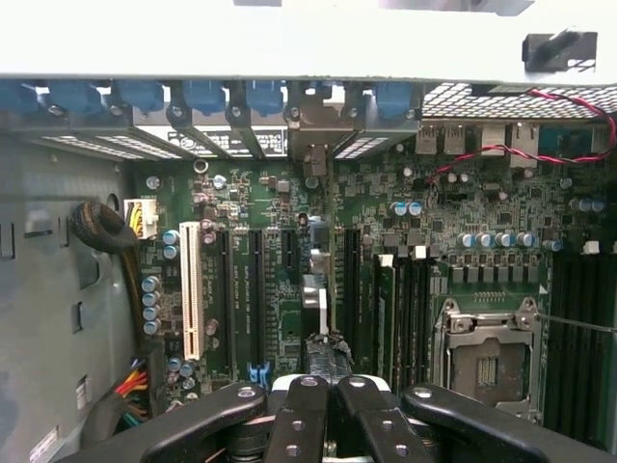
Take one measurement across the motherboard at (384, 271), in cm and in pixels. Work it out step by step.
Actual span ≈ 27.4 cm
Opposite edges: (142, 260), (551, 280)
Span in the image = sqrt((551 - 142)^2 + (280 - 260)^2) = 409 px
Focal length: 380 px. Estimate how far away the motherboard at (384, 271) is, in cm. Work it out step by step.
Distance from the camera = focal length * actual span / span in the image = 380 * 27.4 / 409 = 25.5 cm
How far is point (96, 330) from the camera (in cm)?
20.3
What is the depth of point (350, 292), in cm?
24.8
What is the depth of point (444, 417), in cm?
9.2
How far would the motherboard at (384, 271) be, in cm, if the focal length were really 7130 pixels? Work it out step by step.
Distance from the camera = focal length * actual span / span in the image = 7130 * 27.4 / 409 = 477.7 cm
